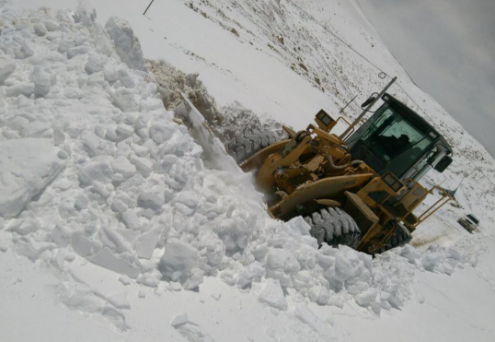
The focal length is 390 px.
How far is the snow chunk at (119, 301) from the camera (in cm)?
268.2
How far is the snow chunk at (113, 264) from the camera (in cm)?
292.0
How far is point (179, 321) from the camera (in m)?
2.828
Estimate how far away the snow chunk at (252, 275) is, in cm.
358.4
